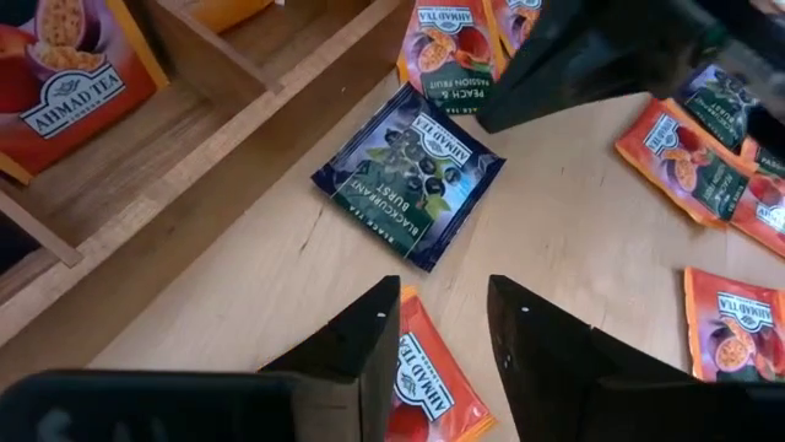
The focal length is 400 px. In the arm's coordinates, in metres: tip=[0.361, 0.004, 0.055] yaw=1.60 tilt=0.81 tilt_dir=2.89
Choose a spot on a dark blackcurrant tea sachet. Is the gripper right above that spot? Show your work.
Dark blackcurrant tea sachet: at (410, 184)
Spot straight below the gripper: (383, 326)
Offset right in the picture ≈ 0.011 m
Offset up in the picture ≈ 0.064 m
Picture right, in the arm's axes = (cos(yaw), sin(yaw)) = (cos(1.60), sin(1.60)) = (-0.029, 1.000)
Picture up, in the arm's axes = (-sin(yaw), cos(yaw)) = (-1.000, -0.029)
Move = offset right × picture right + offset up × picture up = 0.011 × (-0.029, 1.000) + 0.064 × (-1.000, -0.029) = (-0.064, 0.009) m
Target = tip + move = (0.361, 0.004) + (-0.064, 0.009) = (0.297, 0.013) m
Length of the move = √((-0.064)² + 0.009²) = 0.065 m
Lined up (within 0.02 m)? 0.065 ≥ 0.02, so no
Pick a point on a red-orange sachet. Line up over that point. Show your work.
Red-orange sachet: at (425, 382)
Spot straight below the gripper: (383, 326)
Offset right in the picture ≈ 0.017 m
Offset up in the picture ≈ -0.021 m
Picture right, in the arm's axes = (cos(yaw), sin(yaw)) = (cos(1.60), sin(1.60)) = (-0.029, 1.000)
Picture up, in the arm's axes = (-sin(yaw), cos(yaw)) = (-1.000, -0.029)
Move = offset right × picture right + offset up × picture up = 0.017 × (-0.029, 1.000) + (-0.021) × (-1.000, -0.029) = (0.021, 0.018) m
Target = tip + move = (0.361, 0.004) + (0.021, 0.018) = (0.382, 0.022) m
Length of the move = √(0.021² + 0.018²) = 0.028 m
Lined up before the move (within 0.02 m)? 0.028 ≥ 0.02, so no
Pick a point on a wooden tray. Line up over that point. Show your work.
Wooden tray: at (245, 135)
Spot straight below the gripper: (383, 326)
Offset right in the picture ≈ -0.057 m
Offset up in the picture ≈ 0.049 m
Picture right, in the arm's axes = (cos(yaw), sin(yaw)) = (cos(1.60), sin(1.60)) = (-0.029, 1.000)
Picture up, in the arm's axes = (-sin(yaw), cos(yaw)) = (-1.000, -0.029)
Move = offset right × picture right + offset up × picture up = -0.057 × (-0.029, 1.000) + 0.049 × (-1.000, -0.029) = (-0.047, -0.058) m
Target = tip + move = (0.361, 0.004) + (-0.047, -0.058) = (0.314, -0.054) m
Length of the move = √((-0.047)² + (-0.058)²) = 0.075 m
Lined up before the move (within 0.02 m)? 0.075 ≥ 0.02, so no
